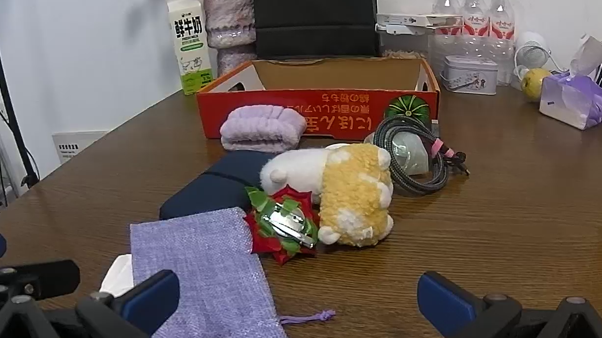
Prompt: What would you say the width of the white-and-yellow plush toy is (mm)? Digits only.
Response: 56

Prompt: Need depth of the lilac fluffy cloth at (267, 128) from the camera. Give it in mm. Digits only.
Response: 435

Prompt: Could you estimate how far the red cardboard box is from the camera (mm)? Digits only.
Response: 445

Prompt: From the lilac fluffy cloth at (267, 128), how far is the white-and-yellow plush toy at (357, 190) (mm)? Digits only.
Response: 197

